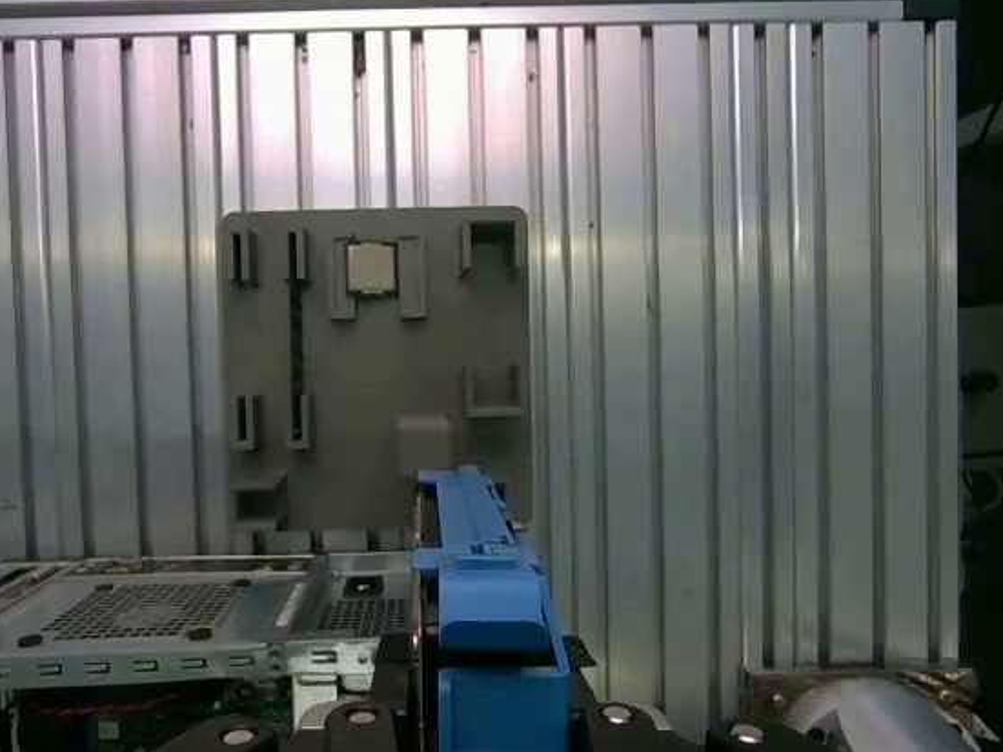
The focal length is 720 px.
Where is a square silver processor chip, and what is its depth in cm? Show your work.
Pixel: (370, 261)
Edge pixels: (371, 243), (371, 294)
Span in the image = 294 - 243 = 51 px
Real span ≈ 3.4 cm
Distance = focal length × real span / span in the image = 720 × 3.4 / 51 = 48.0 cm
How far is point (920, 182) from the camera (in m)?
0.500
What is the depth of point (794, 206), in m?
0.502
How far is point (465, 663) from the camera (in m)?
0.125
